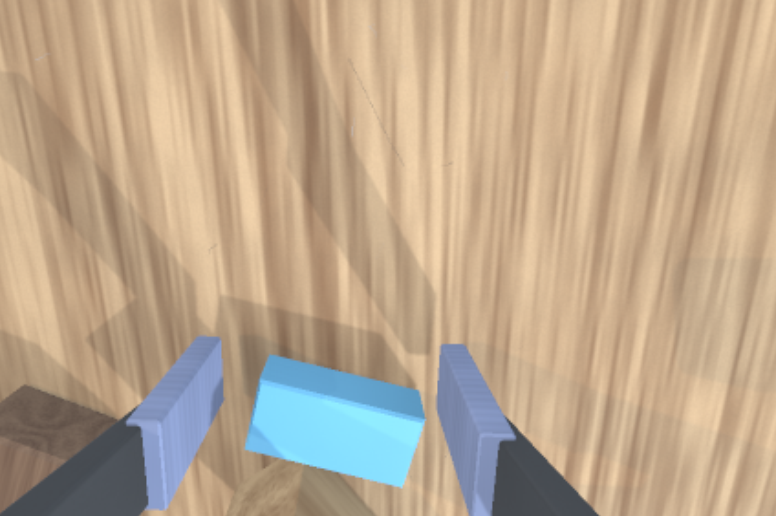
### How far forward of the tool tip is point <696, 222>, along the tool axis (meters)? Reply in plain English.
Moving straight along its axis, the tool tip reaches the level of point <696, 222> after 0.006 meters.

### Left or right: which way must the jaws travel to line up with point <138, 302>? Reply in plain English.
In the photo, point <138, 302> is found to the left of the gripper.

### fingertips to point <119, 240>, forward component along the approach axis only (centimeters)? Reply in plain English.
In the gripper's forward direction, the gap from the tips to point <119, 240> measures 1.0 centimeters.

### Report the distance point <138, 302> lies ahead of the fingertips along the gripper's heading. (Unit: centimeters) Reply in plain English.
To be level with point <138, 302>, the gripper must still advance 1.1 centimeters.

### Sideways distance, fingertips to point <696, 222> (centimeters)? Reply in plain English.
To be in line with point <696, 222>, the fingertips should slide 11.6 centimeters to the right.

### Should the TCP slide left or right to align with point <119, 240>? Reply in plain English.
To line up with point <119, 240>, the gripper must shift left.

